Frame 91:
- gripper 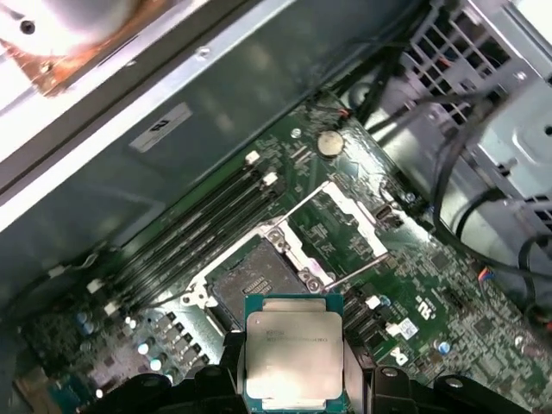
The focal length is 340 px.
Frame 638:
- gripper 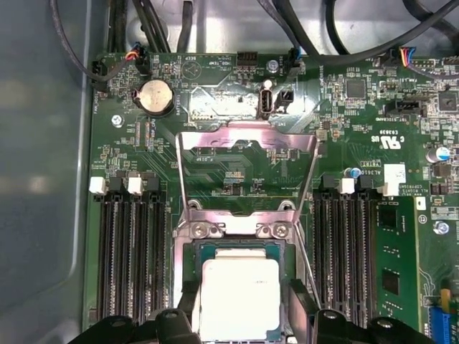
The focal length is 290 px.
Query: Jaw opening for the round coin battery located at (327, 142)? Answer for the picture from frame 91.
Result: 20 mm
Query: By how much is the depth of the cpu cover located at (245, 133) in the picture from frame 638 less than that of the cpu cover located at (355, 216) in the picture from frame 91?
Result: 92 mm
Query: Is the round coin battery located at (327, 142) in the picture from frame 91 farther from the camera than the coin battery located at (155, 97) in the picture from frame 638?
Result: yes
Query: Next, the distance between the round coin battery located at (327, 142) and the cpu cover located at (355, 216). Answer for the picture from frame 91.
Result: 61 mm
